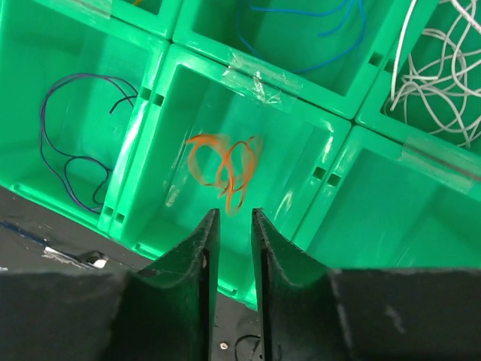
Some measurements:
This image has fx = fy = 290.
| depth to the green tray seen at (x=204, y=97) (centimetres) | 25.5 |
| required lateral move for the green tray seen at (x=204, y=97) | left |
